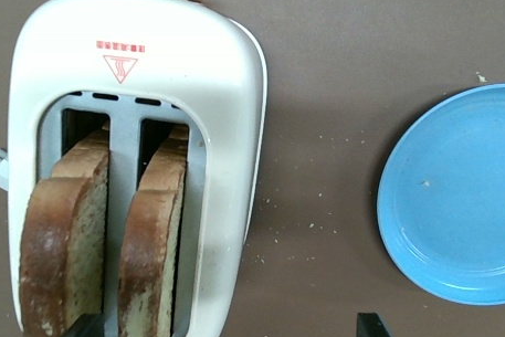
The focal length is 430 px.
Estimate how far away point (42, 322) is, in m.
0.182
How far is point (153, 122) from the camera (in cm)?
23.4
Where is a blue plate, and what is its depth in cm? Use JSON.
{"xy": [494, 189], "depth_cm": 37.8}
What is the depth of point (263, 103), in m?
0.351
